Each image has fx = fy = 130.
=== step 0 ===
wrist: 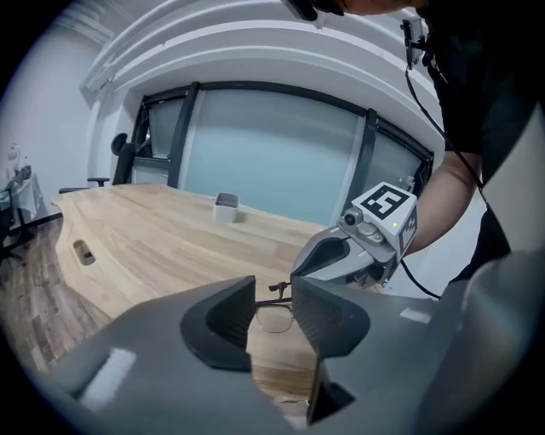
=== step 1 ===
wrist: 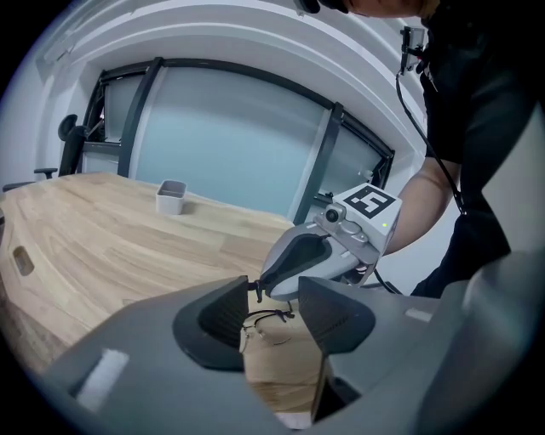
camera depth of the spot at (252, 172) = 105.1 cm.
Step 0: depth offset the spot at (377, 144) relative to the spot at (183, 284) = 77.8 cm.
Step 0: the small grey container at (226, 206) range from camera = 45.6 cm.
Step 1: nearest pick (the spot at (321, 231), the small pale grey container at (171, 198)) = The spot at (321, 231).
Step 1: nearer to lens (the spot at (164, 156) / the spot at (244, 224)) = The spot at (244, 224).
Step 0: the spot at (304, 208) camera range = 115.4 cm.
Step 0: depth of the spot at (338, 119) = 92.3 cm.
